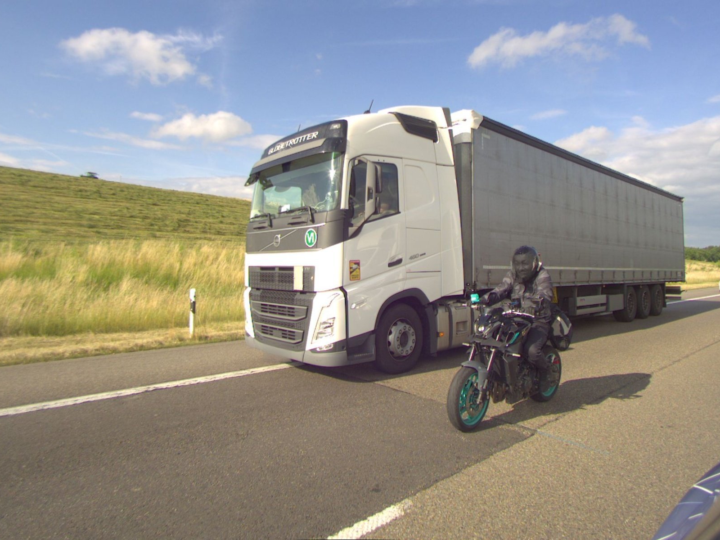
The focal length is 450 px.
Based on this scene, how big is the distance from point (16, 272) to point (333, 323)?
16.8 m

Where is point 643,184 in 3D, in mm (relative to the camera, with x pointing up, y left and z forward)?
(2403, -8241, 13190)

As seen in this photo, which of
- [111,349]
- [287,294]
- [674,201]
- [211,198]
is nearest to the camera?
[287,294]

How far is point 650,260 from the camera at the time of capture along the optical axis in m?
13.4

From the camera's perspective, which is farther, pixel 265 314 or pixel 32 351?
pixel 32 351

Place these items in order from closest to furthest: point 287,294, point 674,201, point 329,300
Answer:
point 329,300 < point 287,294 < point 674,201

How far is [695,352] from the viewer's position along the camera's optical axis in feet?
26.1

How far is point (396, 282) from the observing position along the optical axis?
243 inches

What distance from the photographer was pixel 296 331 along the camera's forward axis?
20.3ft

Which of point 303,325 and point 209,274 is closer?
point 303,325

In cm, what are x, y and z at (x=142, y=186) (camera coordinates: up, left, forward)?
(1244, 3382, 6836)

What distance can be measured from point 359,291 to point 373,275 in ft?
1.02

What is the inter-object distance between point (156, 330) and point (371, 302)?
718 cm

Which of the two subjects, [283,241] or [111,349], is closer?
[283,241]

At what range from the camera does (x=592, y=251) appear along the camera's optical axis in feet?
34.8

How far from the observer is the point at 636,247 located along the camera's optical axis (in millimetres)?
12634

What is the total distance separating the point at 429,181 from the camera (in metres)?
6.67

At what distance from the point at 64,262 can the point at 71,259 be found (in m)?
0.37

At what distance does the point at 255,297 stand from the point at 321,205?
7.01 feet

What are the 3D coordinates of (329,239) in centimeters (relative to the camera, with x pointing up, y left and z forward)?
(37, 38, 561)

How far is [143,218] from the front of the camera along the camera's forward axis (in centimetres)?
3802

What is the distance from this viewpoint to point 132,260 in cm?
1960

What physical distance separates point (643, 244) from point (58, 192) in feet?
166
